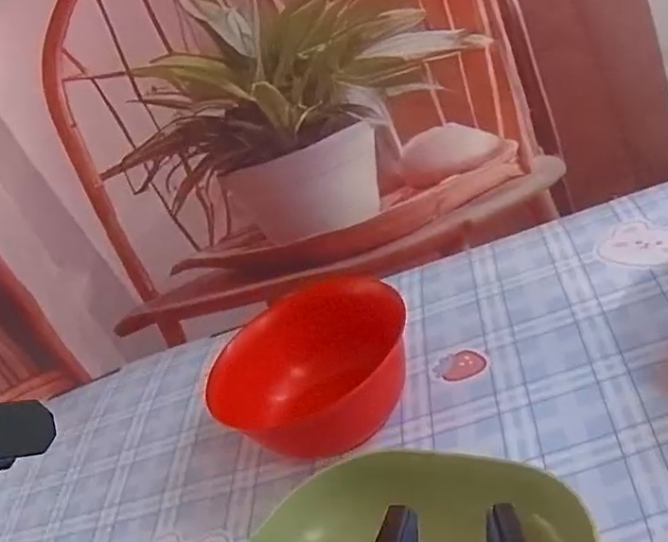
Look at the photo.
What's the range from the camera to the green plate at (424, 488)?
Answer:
27.3 cm.
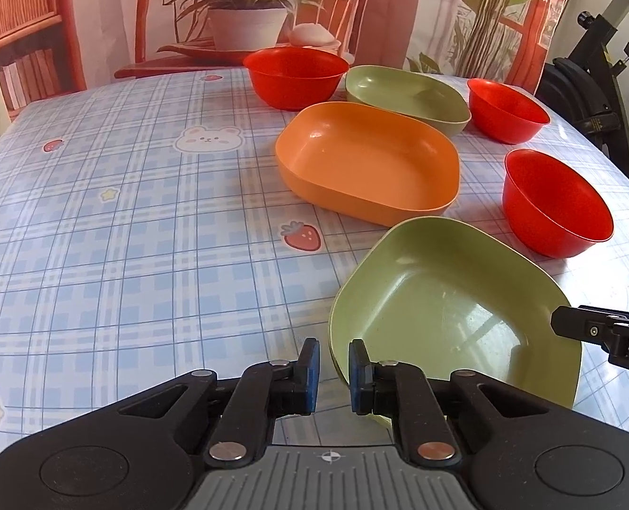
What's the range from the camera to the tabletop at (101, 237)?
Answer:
21.4 cm.
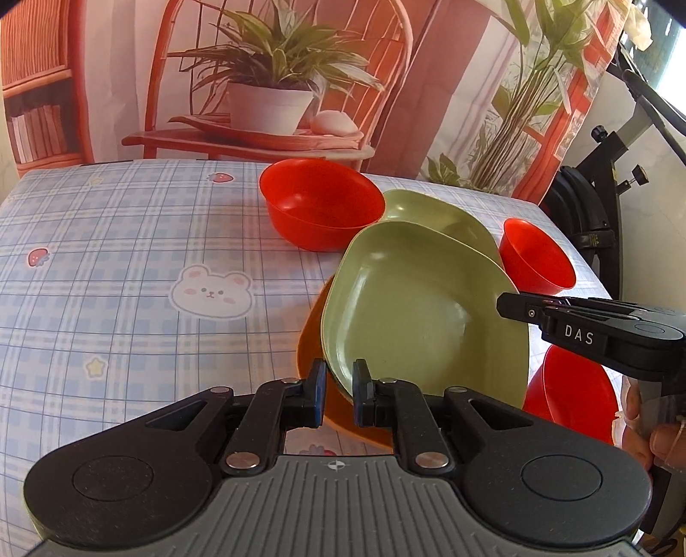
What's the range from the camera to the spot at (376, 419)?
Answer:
9.6 cm.
